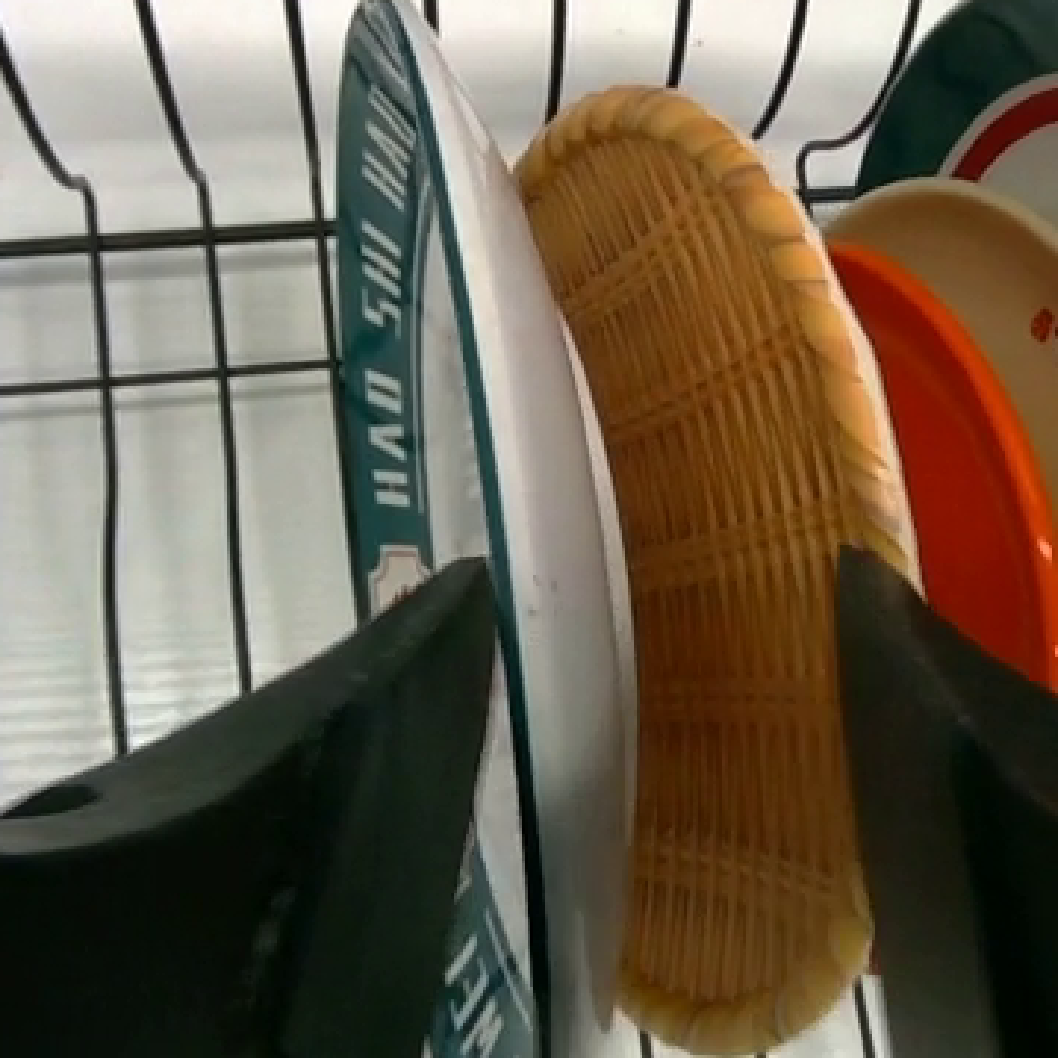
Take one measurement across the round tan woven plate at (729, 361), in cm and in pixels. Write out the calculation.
Actual size ~ 14.4 cm
Edge pixels: (682, 99), (798, 1029)
Apparent size = sqrt((798 - 682)**2 + (1029 - 99)**2) = 937 px
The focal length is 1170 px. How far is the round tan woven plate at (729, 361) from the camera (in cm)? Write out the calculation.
Distance = focal length * actual size / apparent size = 1170 * 14.4 / 937 = 18.0 cm
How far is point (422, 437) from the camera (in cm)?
27.1
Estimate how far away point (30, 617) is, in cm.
27.4
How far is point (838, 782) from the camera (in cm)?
16.1
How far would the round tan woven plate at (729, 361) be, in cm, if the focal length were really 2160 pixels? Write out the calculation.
Distance = focal length * actual size / apparent size = 2160 * 14.4 / 937 = 33.2 cm
